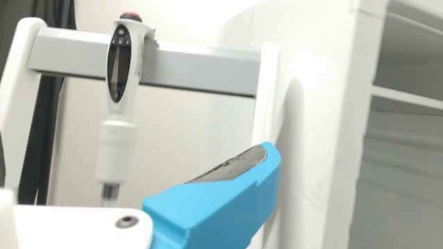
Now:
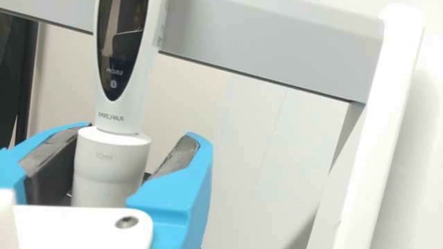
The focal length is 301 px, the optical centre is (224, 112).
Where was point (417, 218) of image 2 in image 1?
[303, 159]
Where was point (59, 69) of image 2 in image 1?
[75, 138]
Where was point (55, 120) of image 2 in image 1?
[72, 184]
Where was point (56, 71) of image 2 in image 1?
[73, 141]
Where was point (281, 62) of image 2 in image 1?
[207, 79]
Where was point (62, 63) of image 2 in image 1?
[78, 133]
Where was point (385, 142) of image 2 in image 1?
[266, 112]
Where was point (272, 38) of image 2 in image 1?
[201, 67]
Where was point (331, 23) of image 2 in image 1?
[230, 56]
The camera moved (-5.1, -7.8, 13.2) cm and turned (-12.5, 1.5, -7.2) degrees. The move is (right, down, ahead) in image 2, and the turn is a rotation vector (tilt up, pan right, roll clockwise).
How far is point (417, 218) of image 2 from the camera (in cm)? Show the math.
Match in image 1: (303, 159)
Lens distortion: small
Corrected for the turn = (303, 159) rotated by (12.5, -1.5, 7.2) degrees = (291, 102)
Shift in x = 291 - 417 = -126 px
Pixels from centre = 291 - 224 = 67 px
Depth = (focal length · move right - pixels from centre · move ahead) / shift = (301 · (-5.1) - 67 · 13.2) / (-126) = (-1535.1 - 884.4) / (-126) = -2419.5 / (-126) = 19.2 cm
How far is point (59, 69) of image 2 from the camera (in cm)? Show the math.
Match in image 1: (75, 138)
Lens distortion: small
Corrected for the turn = (75, 138) rotated by (12.5, -1.5, 7.2) degrees = (65, 52)
Shift in y = 52 - 69 = -17 px
Pixels from centre = 52 - 112 = -60 px
Depth = (focal length · move down - pixels from centre · move ahead) / shift = (301 · (-7.8) - (-60) · 13.2) / (-17) = (-2347.8 - (-792)) / (-17) = -1555.8 / (-17) = 91.5 cm
